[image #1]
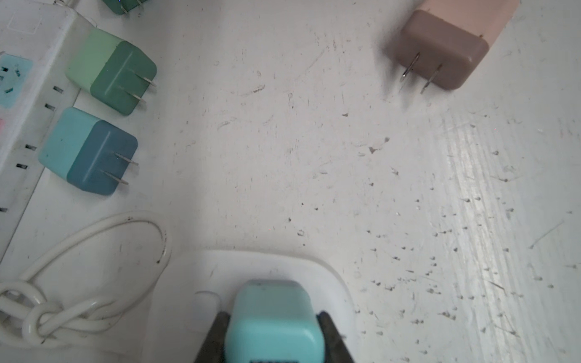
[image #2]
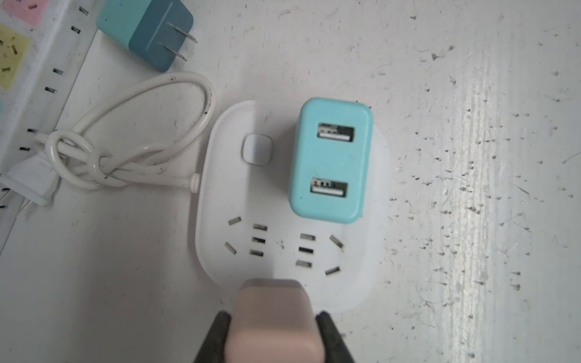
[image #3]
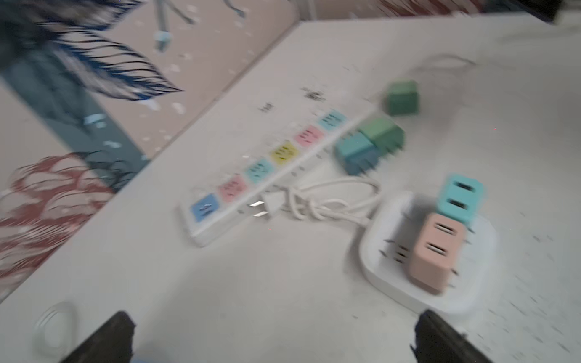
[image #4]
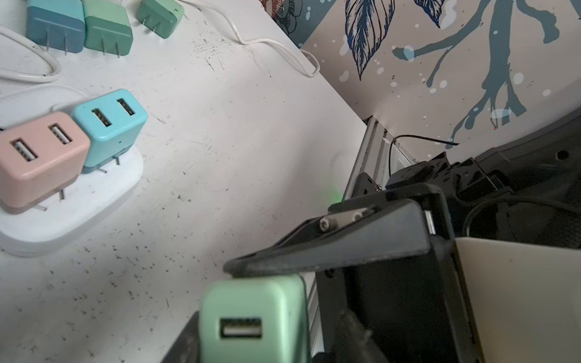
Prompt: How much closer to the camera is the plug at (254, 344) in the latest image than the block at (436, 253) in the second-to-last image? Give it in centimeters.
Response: 13.7 centimetres

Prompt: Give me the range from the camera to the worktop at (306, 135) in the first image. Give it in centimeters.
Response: 17.4 centimetres

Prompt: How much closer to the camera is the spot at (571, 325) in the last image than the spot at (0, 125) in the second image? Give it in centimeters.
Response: 7.3 centimetres

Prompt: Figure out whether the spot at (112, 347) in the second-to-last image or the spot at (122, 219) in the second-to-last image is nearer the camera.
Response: the spot at (112, 347) in the second-to-last image

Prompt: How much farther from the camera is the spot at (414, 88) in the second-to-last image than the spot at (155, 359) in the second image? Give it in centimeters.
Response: 22.8 centimetres

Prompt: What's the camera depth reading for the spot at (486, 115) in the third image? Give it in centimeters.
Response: 38.8 centimetres

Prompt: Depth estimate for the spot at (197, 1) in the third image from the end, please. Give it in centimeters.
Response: 18.4 centimetres

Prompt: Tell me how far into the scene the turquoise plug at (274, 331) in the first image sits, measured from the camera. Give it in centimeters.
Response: 7.6 centimetres

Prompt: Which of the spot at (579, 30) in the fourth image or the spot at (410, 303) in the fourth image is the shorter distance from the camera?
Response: the spot at (410, 303) in the fourth image

